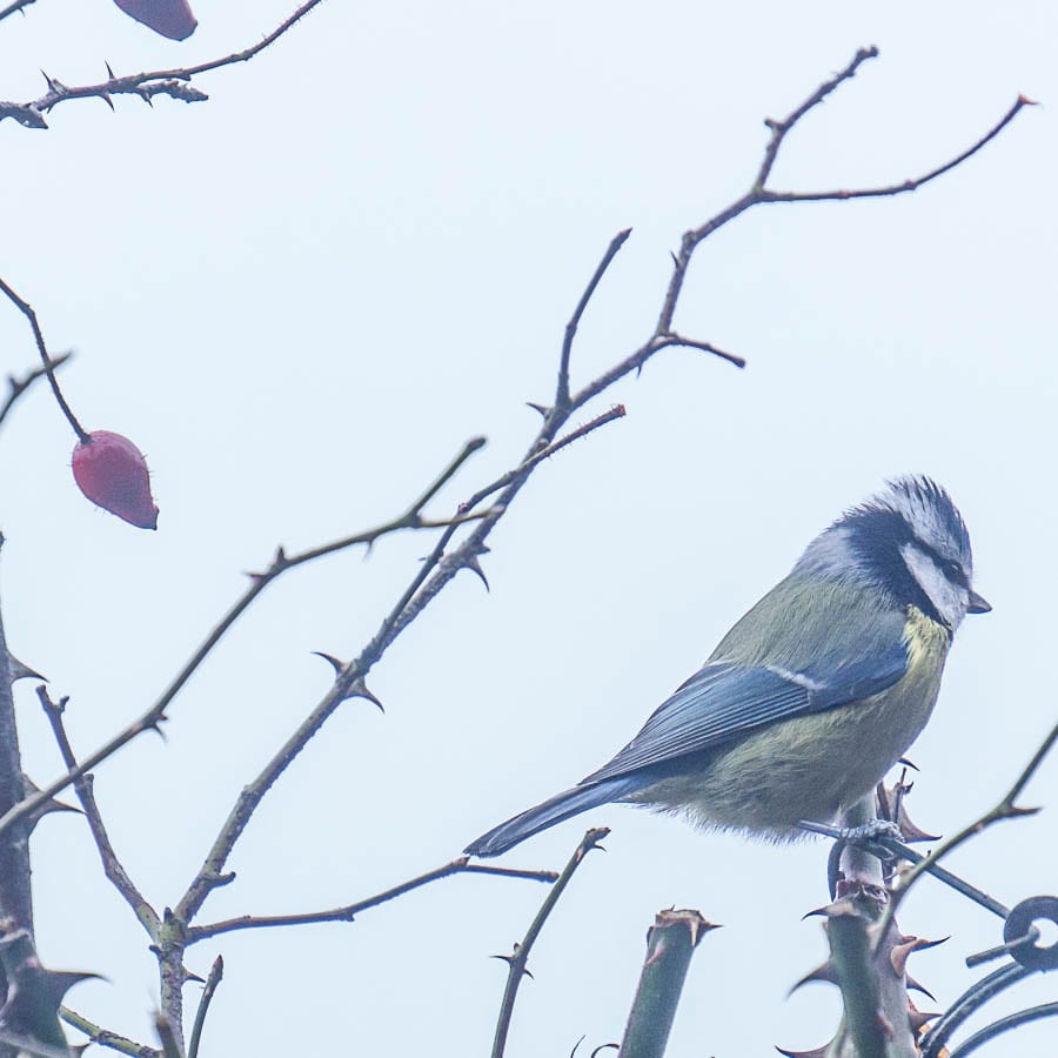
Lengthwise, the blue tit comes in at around 0.110 m.
